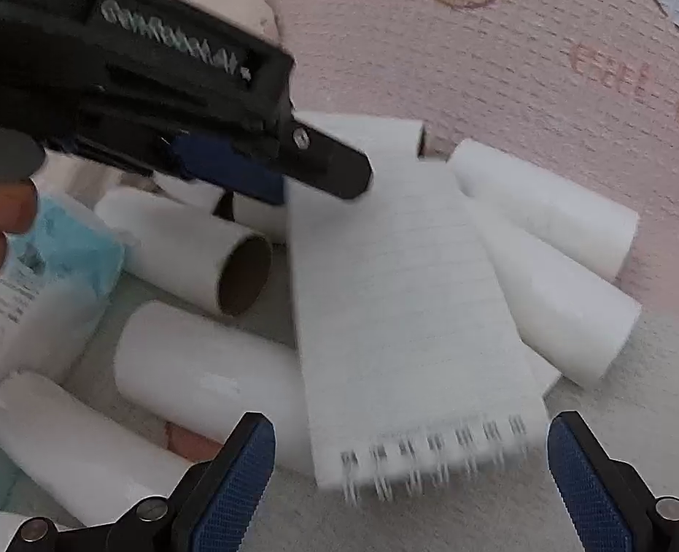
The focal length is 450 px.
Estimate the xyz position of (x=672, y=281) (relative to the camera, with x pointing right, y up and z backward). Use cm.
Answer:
(17.6, -0.1, -19.3)

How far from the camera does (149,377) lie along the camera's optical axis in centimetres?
15.9

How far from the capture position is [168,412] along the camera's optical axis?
0.519ft

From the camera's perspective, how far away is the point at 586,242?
160 mm

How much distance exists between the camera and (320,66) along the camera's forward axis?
0.300m

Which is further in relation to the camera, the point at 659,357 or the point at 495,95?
the point at 495,95

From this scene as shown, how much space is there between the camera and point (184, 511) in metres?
0.073

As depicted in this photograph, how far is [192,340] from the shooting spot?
0.163 m

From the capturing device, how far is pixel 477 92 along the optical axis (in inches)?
9.95

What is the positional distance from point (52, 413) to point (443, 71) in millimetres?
281

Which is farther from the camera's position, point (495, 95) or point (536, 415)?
point (495, 95)

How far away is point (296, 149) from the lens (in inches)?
5.17

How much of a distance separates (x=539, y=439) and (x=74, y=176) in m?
0.285

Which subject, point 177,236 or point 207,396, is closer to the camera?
point 207,396

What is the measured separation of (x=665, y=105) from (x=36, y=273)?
0.366 m

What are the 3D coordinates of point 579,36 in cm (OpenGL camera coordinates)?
(13.4, 14.4, -20.9)

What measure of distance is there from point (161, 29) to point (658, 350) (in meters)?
0.221

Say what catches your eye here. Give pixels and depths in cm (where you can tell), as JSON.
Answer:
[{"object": "blanket", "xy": [624, 60], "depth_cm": 20.2}, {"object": "white spiral notepad", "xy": [405, 316]}, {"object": "blue-and-white packet", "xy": [12, 316]}]
